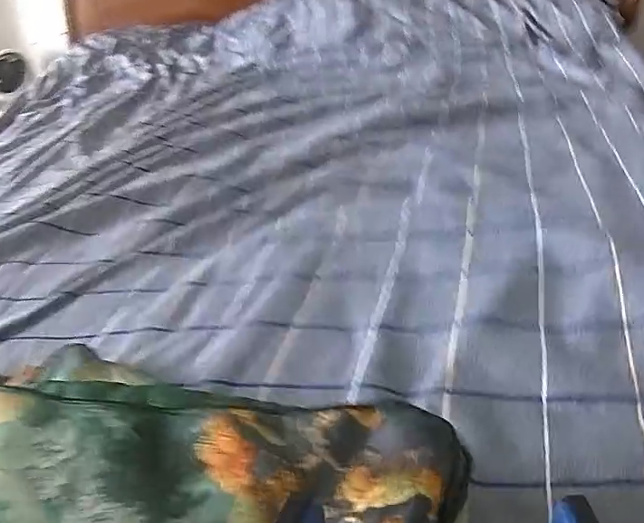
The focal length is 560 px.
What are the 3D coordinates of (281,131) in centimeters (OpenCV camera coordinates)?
(-5.5, -16.3, 69.0)

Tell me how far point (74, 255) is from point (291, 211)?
0.656 ft

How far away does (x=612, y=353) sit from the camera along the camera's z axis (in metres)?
0.251

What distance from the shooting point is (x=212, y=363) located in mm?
317

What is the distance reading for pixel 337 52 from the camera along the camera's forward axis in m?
1.111

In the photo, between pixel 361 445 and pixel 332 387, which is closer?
pixel 361 445

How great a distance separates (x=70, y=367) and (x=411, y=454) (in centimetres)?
21.6

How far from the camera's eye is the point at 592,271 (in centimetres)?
31.4

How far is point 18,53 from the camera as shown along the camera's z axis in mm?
1840

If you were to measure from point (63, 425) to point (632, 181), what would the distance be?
47.2 centimetres

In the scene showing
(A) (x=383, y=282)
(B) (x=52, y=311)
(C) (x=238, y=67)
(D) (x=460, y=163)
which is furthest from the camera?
(C) (x=238, y=67)

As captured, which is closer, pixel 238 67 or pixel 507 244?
pixel 507 244

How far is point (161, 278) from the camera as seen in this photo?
41.5 cm

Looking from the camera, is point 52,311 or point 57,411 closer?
point 57,411

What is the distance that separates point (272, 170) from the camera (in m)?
0.558

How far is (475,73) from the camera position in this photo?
0.859 meters

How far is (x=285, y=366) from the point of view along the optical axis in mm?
301

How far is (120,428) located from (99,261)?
0.970 feet

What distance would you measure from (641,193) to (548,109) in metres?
0.277

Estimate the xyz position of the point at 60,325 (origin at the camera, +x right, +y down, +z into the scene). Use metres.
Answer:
(-0.198, 0.039, 0.385)

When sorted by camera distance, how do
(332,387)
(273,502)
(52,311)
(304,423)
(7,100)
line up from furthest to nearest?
(7,100) > (52,311) > (332,387) > (304,423) > (273,502)

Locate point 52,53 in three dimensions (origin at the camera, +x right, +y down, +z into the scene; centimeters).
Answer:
(-108.4, -84.5, 191.8)

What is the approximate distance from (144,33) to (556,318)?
1.502 metres
